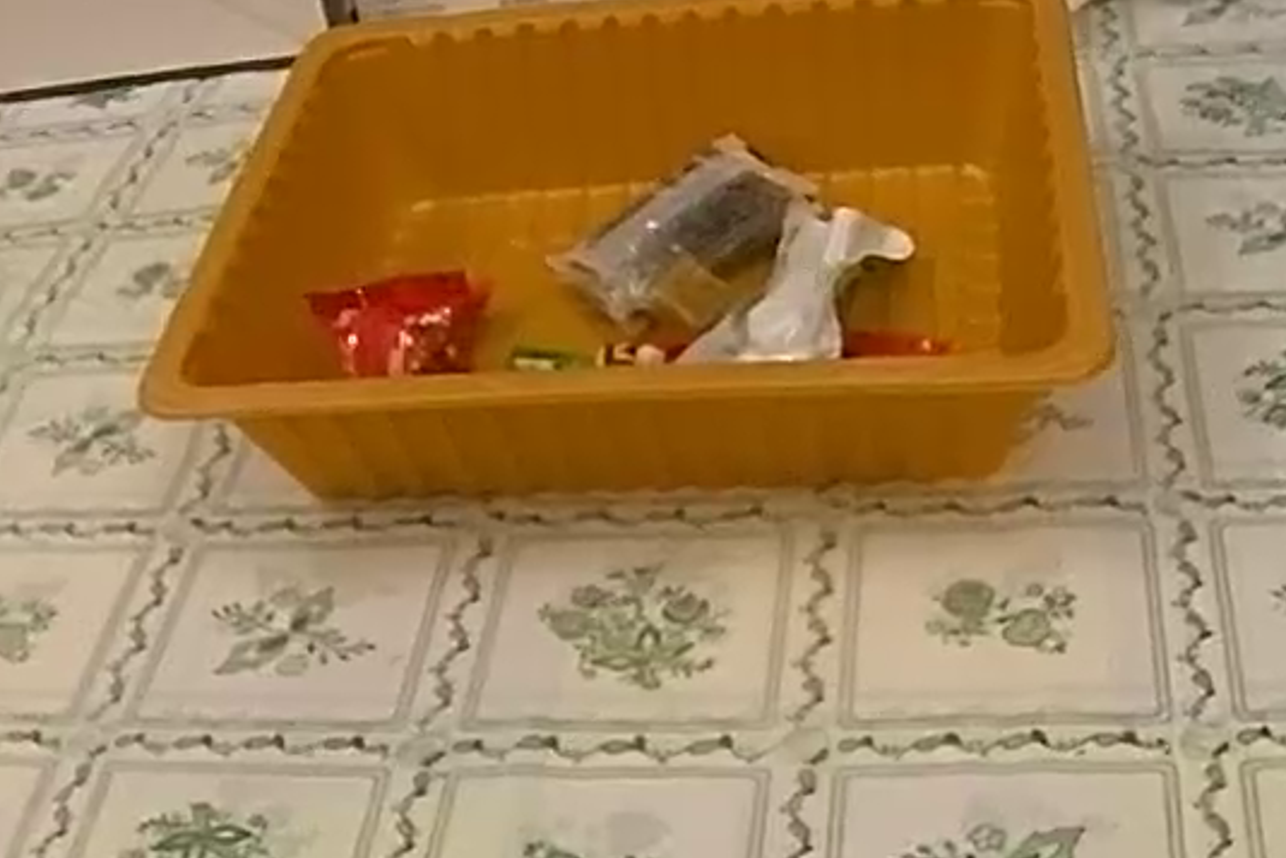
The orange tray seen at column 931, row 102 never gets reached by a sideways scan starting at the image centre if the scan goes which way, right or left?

Left

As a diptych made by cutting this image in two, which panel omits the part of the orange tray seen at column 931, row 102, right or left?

Left

